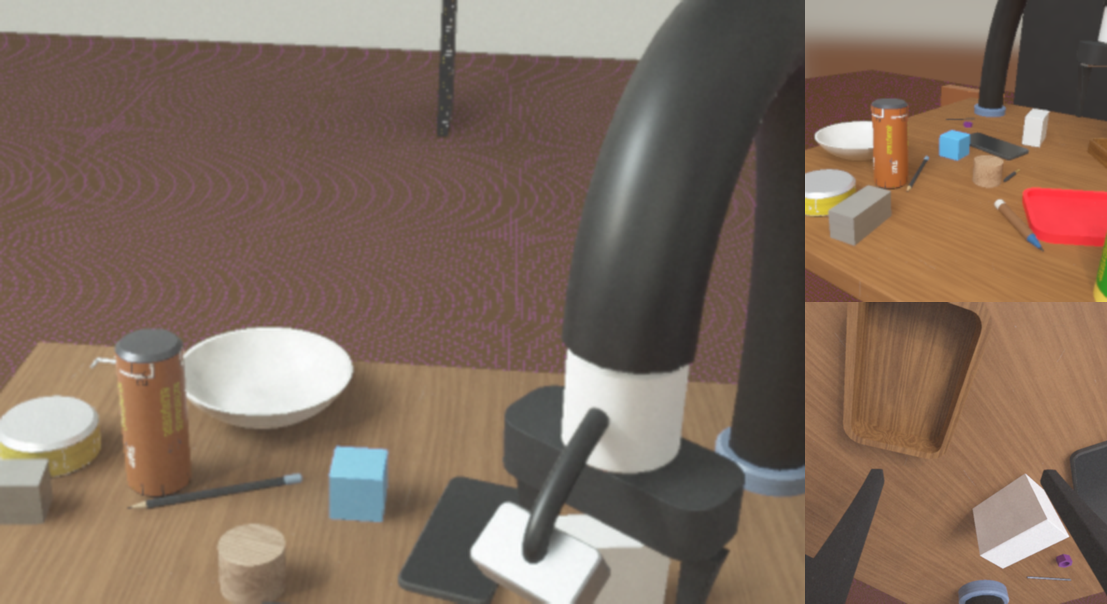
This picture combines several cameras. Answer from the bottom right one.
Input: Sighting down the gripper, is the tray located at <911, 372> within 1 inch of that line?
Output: no
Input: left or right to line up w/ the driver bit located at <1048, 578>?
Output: Easy: right.
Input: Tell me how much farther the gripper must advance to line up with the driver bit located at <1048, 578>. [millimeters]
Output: 99 millimeters more.
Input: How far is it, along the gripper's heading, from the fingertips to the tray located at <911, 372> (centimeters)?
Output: Approximately 8.1 centimeters.
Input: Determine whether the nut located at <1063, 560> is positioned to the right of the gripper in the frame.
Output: yes
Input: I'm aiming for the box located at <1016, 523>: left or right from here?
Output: I'm going with right.
